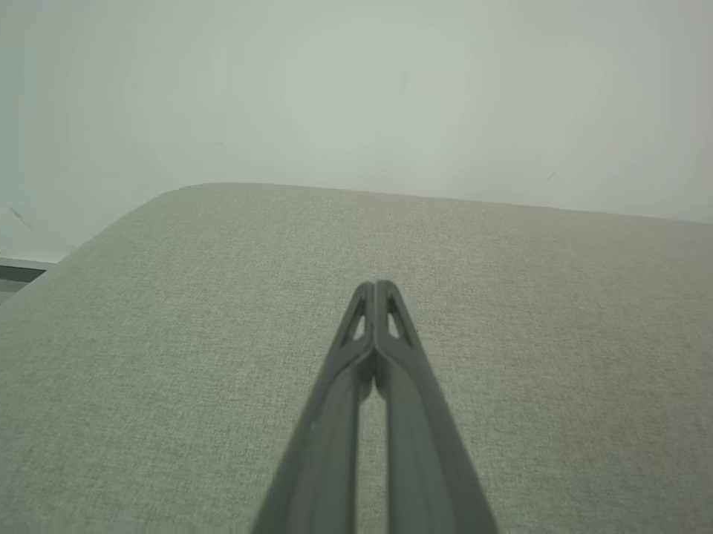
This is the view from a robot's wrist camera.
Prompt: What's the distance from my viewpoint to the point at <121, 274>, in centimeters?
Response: approx. 31.6 cm

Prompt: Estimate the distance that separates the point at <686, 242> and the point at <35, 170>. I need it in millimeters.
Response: approx. 1069 mm

